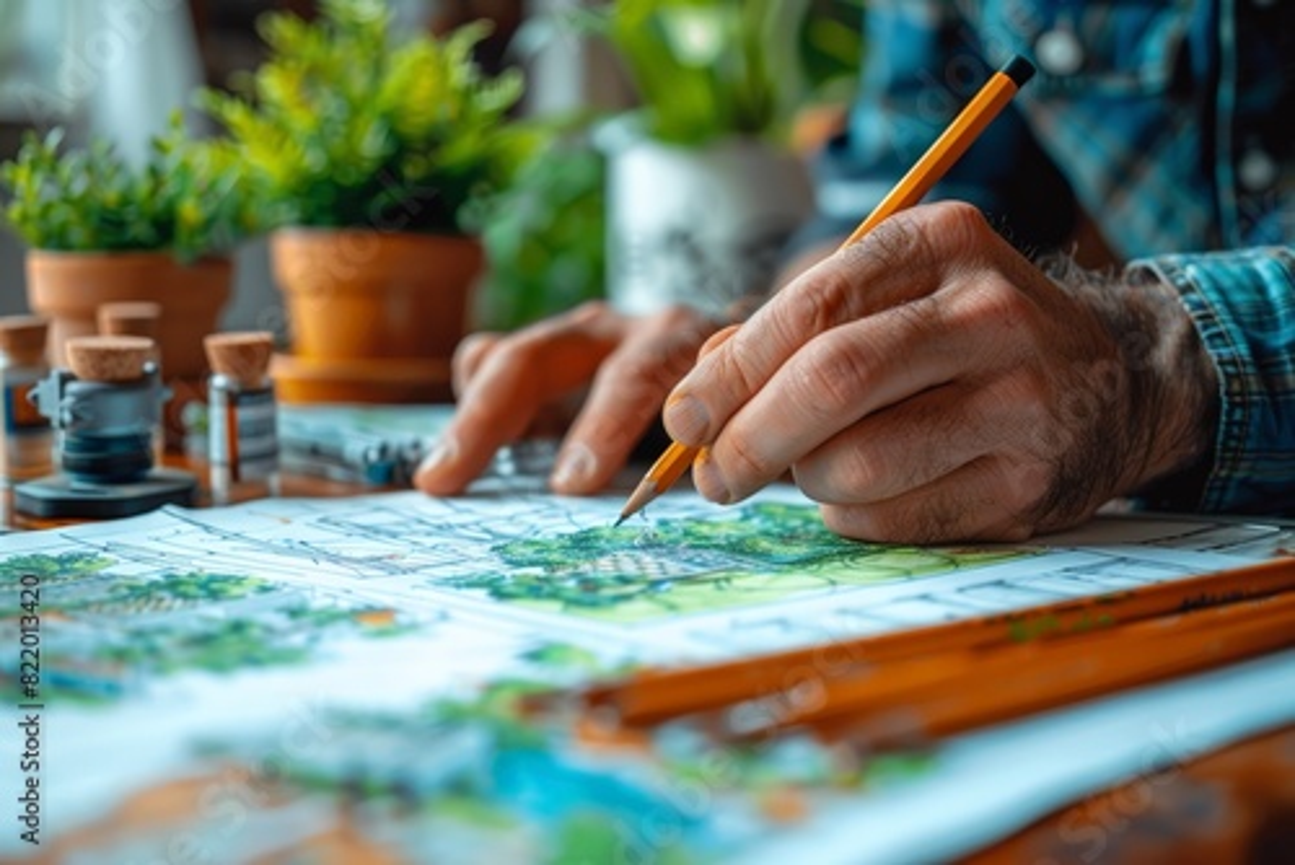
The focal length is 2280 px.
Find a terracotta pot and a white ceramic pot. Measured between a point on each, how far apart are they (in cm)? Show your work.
Terracotta pot: pixel (374, 293), depth ≈ 126.7 cm
White ceramic pot: pixel (698, 218), depth ≈ 164.8 cm
Difference across the image ≈ 20.3 cm
Depth difference = 164.8 − 126.7 = 38.1 cm
Distance = √(difference across the image² + depth difference²) = √(20.3² + 38.1²) = 43.2 cm
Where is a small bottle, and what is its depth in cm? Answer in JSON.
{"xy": [242, 418], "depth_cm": 99.5}
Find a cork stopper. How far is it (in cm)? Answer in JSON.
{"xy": [110, 358], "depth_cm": 95.0}
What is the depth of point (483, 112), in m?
1.322
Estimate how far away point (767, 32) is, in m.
1.796
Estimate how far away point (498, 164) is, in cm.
132.1
